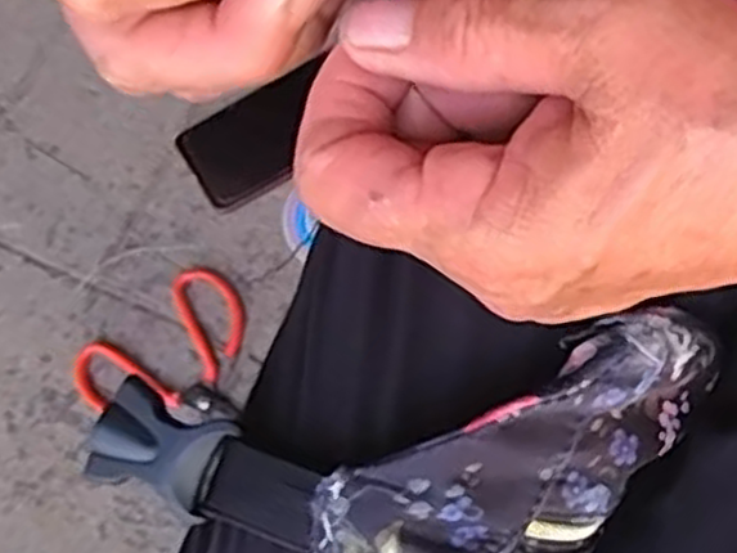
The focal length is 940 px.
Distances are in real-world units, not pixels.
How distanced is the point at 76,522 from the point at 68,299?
6.83 inches

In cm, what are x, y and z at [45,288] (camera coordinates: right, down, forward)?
(-24.1, 1.2, 81.2)

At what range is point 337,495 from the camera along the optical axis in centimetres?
26.3

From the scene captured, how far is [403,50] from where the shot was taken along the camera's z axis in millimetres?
206

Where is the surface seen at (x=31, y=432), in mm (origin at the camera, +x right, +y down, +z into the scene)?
(-246, 122, 786)

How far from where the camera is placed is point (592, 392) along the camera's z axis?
0.257 meters

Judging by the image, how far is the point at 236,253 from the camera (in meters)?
0.781

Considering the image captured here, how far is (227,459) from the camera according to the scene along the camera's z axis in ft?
0.977

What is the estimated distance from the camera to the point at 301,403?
29.7cm

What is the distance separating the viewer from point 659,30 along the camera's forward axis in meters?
0.171

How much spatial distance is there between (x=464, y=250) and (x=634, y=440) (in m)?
0.128

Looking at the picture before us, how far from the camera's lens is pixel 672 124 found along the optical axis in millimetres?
170

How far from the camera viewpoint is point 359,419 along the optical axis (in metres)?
0.277

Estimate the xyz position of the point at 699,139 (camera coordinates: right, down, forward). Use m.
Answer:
(0.062, -0.026, 0.169)
